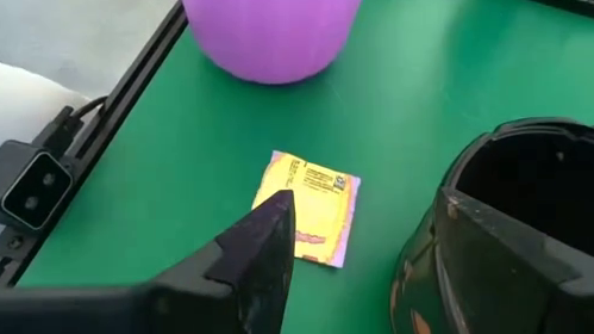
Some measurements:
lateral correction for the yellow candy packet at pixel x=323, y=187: Left.
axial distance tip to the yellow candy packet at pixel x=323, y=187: 186 millimetres.
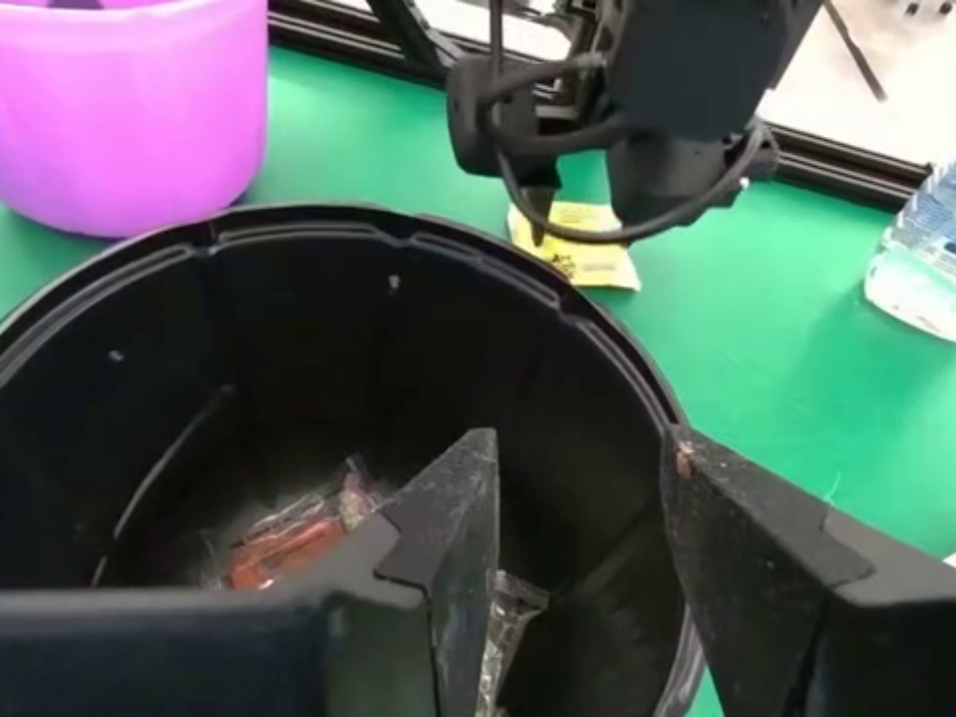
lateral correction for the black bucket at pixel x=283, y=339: Left.
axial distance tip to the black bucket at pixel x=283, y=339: 104 millimetres.
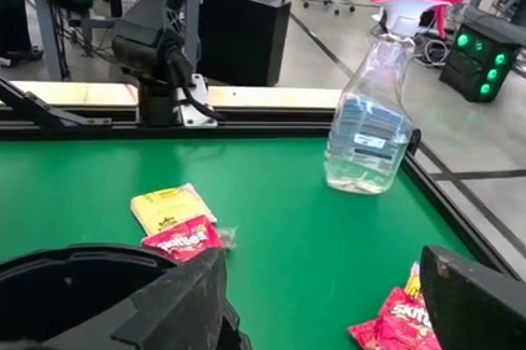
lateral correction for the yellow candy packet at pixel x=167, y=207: Left.
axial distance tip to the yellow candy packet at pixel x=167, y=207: 346 millimetres.
